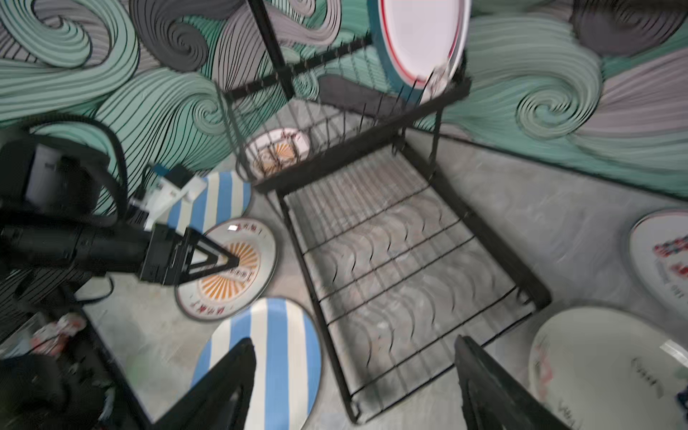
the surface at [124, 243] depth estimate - 27 cm.
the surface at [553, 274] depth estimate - 37 cm.
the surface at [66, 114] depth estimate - 45 cm.
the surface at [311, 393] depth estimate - 33 cm.
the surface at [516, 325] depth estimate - 34 cm.
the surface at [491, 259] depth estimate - 40 cm.
